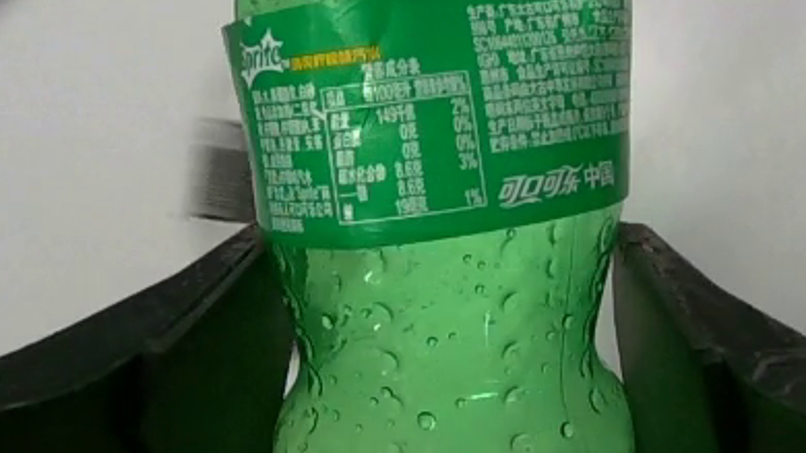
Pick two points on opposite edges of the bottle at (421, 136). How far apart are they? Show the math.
Actual span ≈ 5.2 cm
Endpoints: (248, 139), (624, 133)
Span in pixels = √((624 - 248)² + (139 - 133)²) = 376 px
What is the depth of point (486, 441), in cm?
10.8
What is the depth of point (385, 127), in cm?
10.0
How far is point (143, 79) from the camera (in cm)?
41.5
